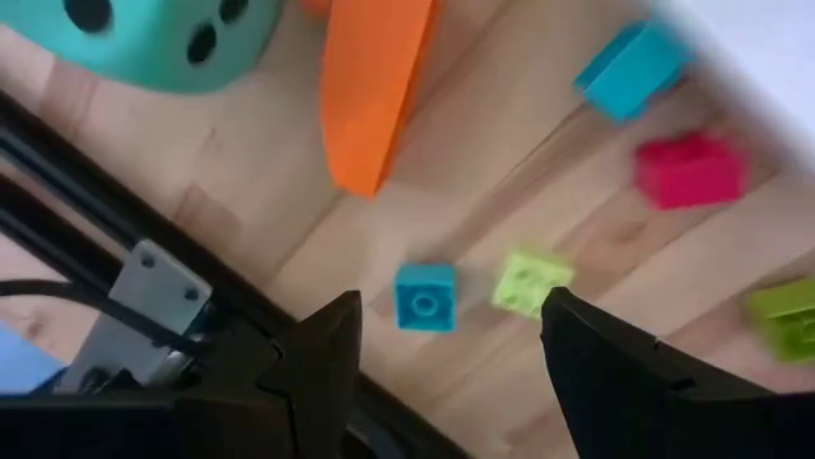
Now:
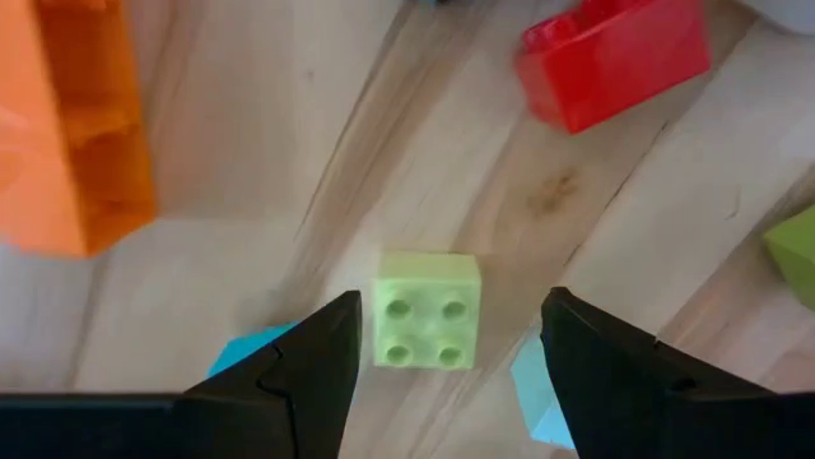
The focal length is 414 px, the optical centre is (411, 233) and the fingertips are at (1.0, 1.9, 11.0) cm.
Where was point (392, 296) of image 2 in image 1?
[521, 266]
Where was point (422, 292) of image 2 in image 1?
[538, 269]
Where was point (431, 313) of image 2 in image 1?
[539, 283]
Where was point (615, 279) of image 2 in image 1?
[648, 295]
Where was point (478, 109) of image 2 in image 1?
[601, 174]
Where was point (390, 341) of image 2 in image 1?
[509, 292]
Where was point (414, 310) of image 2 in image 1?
[531, 278]
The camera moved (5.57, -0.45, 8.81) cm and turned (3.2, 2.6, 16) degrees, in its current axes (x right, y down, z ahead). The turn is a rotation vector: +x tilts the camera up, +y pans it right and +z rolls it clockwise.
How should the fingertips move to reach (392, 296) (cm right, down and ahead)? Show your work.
Match in image 1: (521, 266)
Lens distortion: small
With the camera's turn undone = (521, 266) rotated by (-3.2, -2.6, -16) degrees = (510, 260)
Disparity in x = 510 − 392 = 118 px
Pixels from centre = 510 − 411 = 99 px
Depth = (focal length × move right − pixels from centre × move ahead) ÷ disparity = (414 × 5.57 − 99 × 8.81) ÷ 118 = (2305.98 − 872.19) ÷ 118 = 1433.79 ÷ 118 = 12.2 cm
Right of the camera = (x − centre x) × depth ÷ focal length = (392 − 411) × 12.2 ÷ 414 = -0.6 cm
Down from the camera = (y − centre y) × depth ÷ focal length = (296 − 233) × 12.2 ÷ 414 = 1.9 cm
Offset = (right, down, depth) − fingertips = (-0.6, 1.9, 12.2) − (1.0, 1.9, 11.0) = (-1.6, 0.0, 1.2) cm
Between the fingers? maybe
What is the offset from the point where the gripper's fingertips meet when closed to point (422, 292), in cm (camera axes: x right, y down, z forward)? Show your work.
Match in image 1: (538, 269)
Lens distortion: small
With the camera's turn undone = (538, 269) rotated by (-3.2, -2.6, -16) degrees = (527, 258)
Disparity in x = 527 − 422 = 105 px
Pixels from centre = 527 − 411 = 116 px
Depth = (focal length × move right − pixels from centre × move ahead) ÷ disparity = (414 × 5.57 − 116 × 8.81) ÷ 105 = (2305.98 − 1021.96) ÷ 105 = 1284.02 ÷ 105 = 12.2 cm
Right of the camera = (x − centre x) × depth ÷ focal length = (422 − 411) × 12.2 ÷ 414 = 0.3 cm
Down from the camera = (y − centre y) × depth ÷ focal length = (292 − 233) × 12.2 ÷ 414 = 1.7 cm
Offset = (right, down, depth) − fingertips = (0.3, 1.7, 12.2) − (1.0, 1.9, 11.0) = (-0.7, -0.2, 1.2) cm
Between the fingers? maybe
